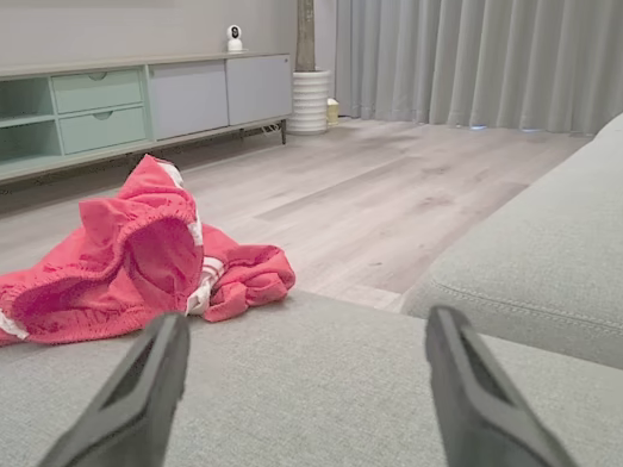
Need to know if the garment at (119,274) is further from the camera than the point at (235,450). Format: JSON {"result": true}
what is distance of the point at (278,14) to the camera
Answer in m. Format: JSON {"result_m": 3.65}
